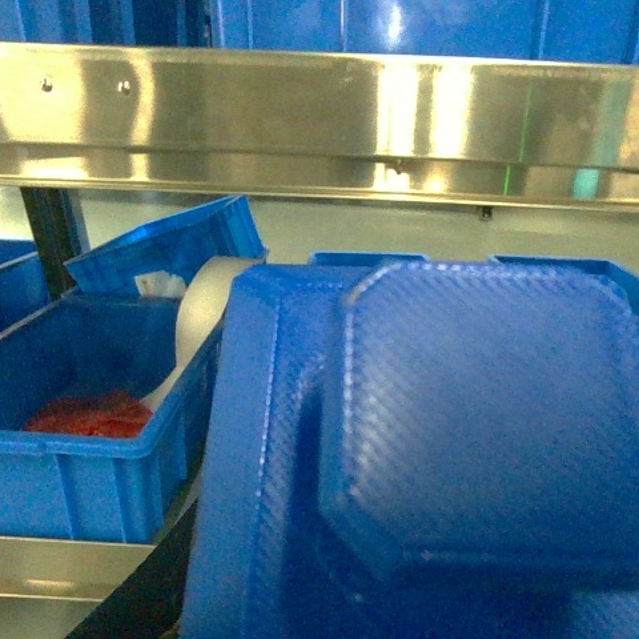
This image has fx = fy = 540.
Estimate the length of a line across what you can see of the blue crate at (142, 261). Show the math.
Physical size: about 40.6 cm
Endpoints: (78, 283), (253, 224)
Size in the image = sqrt((253 - 78)^2 + (283 - 224)^2) = 185 px
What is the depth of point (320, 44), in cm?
37.5
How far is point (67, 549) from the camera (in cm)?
66.0
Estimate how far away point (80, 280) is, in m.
1.066
